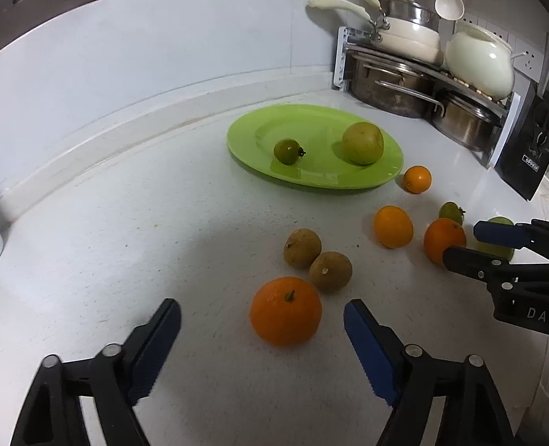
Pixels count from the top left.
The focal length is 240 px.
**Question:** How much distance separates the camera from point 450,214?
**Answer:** about 19.4 centimeters

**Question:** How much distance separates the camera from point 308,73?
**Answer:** about 46.1 centimeters

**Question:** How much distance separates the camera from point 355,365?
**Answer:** about 12.5 centimeters

